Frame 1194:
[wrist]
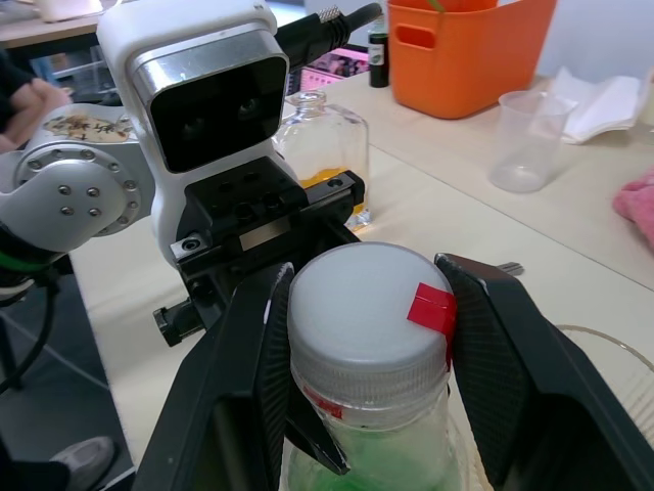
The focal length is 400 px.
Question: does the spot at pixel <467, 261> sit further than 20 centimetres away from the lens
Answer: no

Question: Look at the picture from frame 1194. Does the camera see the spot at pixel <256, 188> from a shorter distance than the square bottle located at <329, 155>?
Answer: yes

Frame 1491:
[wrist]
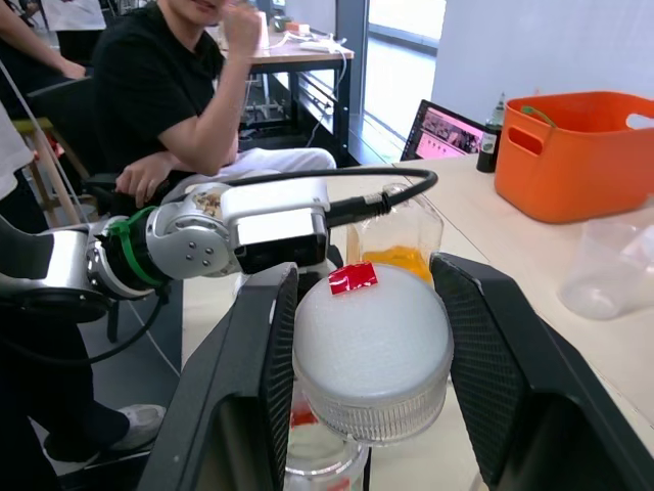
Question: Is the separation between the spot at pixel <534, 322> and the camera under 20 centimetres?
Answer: yes

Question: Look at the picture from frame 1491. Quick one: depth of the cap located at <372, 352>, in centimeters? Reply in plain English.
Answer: I'd estimate 8.2 centimetres.

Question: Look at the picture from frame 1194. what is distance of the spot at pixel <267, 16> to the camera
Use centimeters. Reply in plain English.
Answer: 10.9 centimetres or so.

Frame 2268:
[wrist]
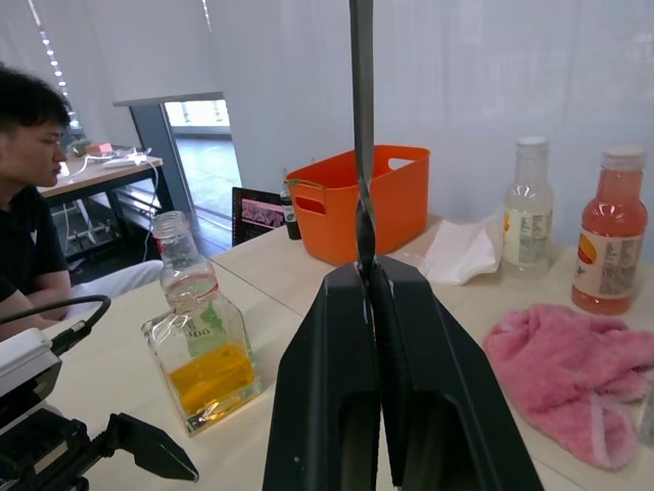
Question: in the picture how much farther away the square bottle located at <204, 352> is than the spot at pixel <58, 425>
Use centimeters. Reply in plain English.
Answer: The square bottle located at <204, 352> is farther by 15.1 centimetres.

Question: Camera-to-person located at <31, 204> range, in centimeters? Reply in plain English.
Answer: Approximately 103.5 centimetres.

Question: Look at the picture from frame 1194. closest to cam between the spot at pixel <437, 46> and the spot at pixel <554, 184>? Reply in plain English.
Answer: That's the spot at pixel <554, 184>.

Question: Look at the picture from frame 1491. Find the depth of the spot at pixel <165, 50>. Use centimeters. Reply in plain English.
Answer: 89.3 centimetres.

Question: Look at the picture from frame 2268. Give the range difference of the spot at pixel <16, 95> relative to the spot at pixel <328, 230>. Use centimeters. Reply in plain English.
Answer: About 25.5 centimetres further away.

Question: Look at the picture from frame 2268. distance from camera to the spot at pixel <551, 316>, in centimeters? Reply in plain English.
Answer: It's roughly 40.9 centimetres from the lens.

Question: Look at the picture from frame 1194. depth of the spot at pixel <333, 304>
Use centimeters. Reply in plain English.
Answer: The depth is 8.5 centimetres.

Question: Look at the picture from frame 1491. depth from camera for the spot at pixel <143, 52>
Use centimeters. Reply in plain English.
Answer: 86.6 centimetres or so.

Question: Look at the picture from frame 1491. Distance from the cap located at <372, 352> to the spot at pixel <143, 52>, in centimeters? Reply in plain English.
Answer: roughly 98.0 centimetres

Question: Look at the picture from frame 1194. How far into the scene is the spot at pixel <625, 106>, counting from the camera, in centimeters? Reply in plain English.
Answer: Looks like 50.5 centimetres.

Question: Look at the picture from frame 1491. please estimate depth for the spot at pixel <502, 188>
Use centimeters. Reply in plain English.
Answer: Its depth is about 65.4 centimetres.

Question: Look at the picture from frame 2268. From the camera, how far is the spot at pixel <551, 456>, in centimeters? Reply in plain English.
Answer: It's 32.6 centimetres away.

